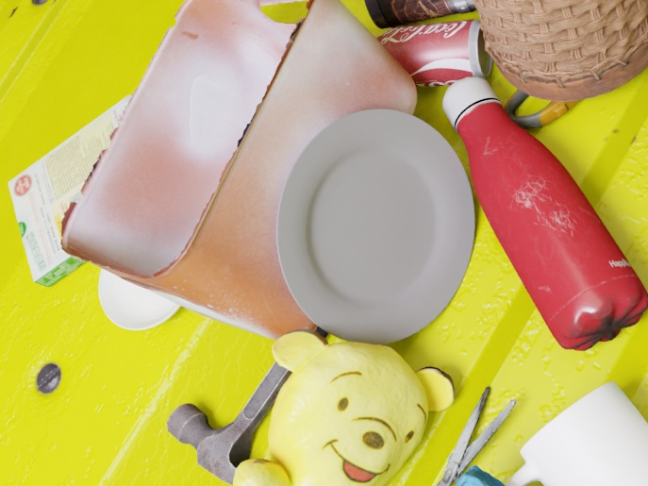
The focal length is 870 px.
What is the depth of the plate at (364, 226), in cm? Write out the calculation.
Edges: (376, 109), (376, 344)
True size ≈ 17.9 cm
Size in pixels = 344 - 109 = 235 px
Depth = focal length · true size / size in pixels = 870 · 17.9 / 235 = 66.3 cm
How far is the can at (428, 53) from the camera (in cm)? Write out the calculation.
Edges: (383, 46), (482, 37)
True size ≈ 8.7 cm
Size in pixels = √((482 - 383)² + (46 - 37)²) = 99 px
Depth = focal length · true size / size in pixels = 870 · 8.7 / 99 = 76.5 cm
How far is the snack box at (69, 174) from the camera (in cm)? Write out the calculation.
Edges: (103, 113), (52, 285)
True size ≈ 18.1 cm
Size in pixels = √((103 - 52)² + (285 - 113)²) = 179 px
Depth = focal length · true size / size in pixels = 870 · 18.1 / 179 = 88.0 cm
